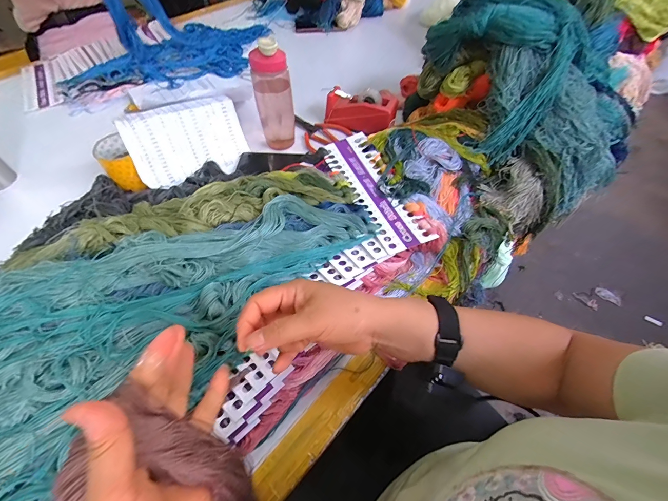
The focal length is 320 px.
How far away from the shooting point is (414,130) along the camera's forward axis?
562 mm

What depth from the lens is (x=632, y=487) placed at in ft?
0.585

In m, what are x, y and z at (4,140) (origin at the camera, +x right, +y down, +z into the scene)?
(-0.712, -0.237, 0.692)

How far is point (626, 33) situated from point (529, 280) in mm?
811

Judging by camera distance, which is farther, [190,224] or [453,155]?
[453,155]

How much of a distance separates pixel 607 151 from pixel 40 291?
887mm

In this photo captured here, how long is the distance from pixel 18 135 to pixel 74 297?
2.013ft

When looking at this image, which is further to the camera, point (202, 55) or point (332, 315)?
point (202, 55)

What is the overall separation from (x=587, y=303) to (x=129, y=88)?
5.318 ft

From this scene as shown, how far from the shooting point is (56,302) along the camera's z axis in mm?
348

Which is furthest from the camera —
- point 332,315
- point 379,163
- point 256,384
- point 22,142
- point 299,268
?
point 22,142

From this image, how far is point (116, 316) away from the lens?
1.158 ft

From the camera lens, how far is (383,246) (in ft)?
1.476

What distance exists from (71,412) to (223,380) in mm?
120

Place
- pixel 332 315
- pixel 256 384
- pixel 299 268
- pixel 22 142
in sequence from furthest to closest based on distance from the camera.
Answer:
pixel 22 142, pixel 299 268, pixel 256 384, pixel 332 315

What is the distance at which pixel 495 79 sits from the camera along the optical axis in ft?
1.772

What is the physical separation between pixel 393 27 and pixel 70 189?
109.4 cm

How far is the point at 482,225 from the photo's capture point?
0.515 metres

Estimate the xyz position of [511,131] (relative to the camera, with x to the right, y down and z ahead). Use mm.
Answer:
(301, -202, 543)

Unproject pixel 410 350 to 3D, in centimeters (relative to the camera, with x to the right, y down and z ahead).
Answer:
(7.3, 9.7, 30.9)

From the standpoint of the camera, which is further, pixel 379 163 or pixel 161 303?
pixel 379 163

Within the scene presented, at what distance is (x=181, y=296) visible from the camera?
381mm

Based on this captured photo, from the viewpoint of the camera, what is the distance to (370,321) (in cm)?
29.2
